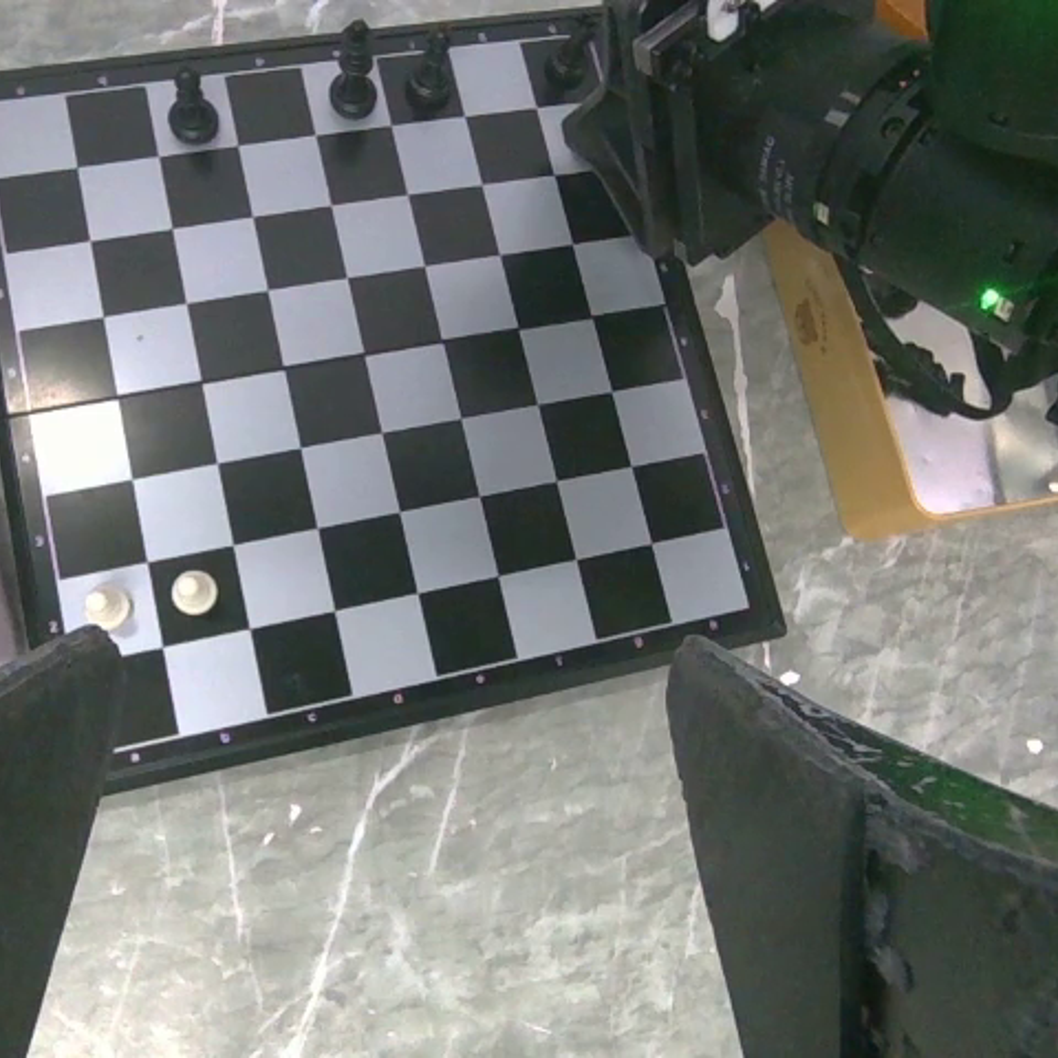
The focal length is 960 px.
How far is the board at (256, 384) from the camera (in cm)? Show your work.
Real size ≈ 27.8 cm
Opposite edges: (2, 442), (688, 287)
Apparent size = √((688 − 2)² + (442 − 287)²) = 703 px
Depth = focal length × real size / apparent size = 960 × 27.8 / 703 = 38.0 cm
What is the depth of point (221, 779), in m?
0.35
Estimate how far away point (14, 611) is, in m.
0.35
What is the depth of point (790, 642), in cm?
39.3
